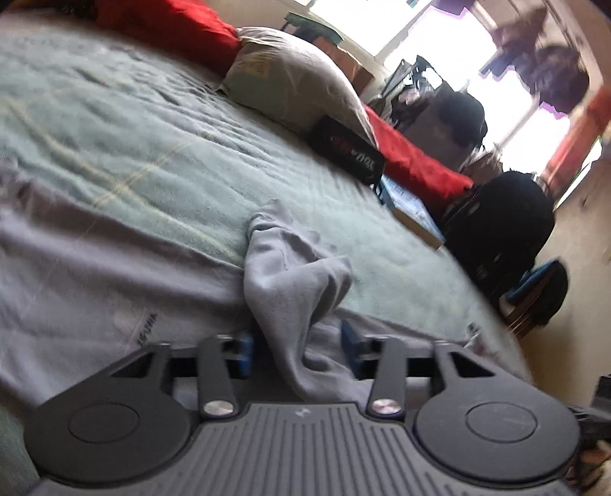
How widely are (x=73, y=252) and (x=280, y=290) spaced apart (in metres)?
0.111

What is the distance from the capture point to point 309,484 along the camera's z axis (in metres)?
0.041

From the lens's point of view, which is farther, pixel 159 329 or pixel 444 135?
pixel 444 135

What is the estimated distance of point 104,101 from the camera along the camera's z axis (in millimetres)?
217

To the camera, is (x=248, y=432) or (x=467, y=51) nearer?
(x=248, y=432)

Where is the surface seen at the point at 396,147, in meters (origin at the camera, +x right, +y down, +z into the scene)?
(0.338, -0.397, 0.936)

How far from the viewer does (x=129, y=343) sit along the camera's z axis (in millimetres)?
110

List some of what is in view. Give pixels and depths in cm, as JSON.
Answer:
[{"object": "black backpack", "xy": [504, 225], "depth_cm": 73.4}, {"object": "pale green woven bedspread", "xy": [160, 160], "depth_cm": 21.9}, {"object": "grey long-sleeved cotton shirt", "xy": [96, 267], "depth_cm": 11.6}]

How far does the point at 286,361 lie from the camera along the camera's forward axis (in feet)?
0.399

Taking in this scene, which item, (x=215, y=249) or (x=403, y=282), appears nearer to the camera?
(x=215, y=249)

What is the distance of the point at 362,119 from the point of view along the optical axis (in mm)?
666

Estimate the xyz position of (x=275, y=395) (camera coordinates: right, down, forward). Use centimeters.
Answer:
(-1.4, 7.0, 13.2)

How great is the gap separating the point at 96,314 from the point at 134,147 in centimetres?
16.8

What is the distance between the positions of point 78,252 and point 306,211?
258 mm

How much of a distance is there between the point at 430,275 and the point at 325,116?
1.335 feet

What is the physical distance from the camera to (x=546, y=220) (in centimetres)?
67.3

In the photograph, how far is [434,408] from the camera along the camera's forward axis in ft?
0.185

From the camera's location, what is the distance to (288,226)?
26.3 centimetres
